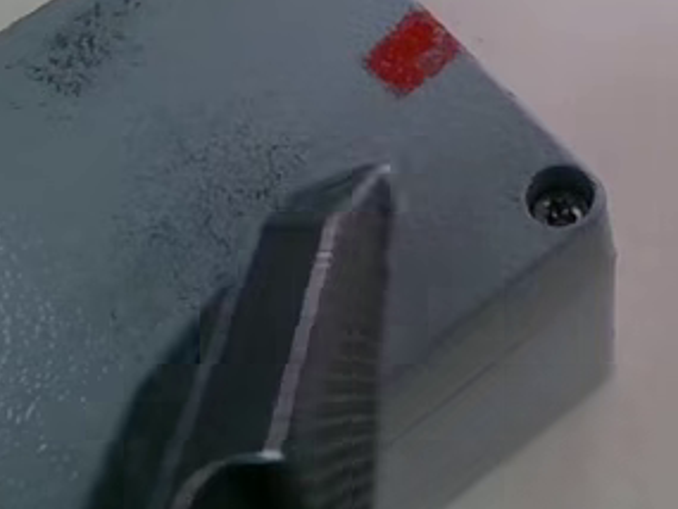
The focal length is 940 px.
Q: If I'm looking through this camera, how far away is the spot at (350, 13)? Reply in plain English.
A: Depth: 12.7 cm.
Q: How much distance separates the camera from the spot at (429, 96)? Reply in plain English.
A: 11.7 cm or so.
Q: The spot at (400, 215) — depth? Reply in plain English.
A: About 11.0 cm.
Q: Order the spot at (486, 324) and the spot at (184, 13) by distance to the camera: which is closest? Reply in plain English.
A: The nearer one is the spot at (486, 324).
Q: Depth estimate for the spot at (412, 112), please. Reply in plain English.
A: Its depth is about 11.6 cm.
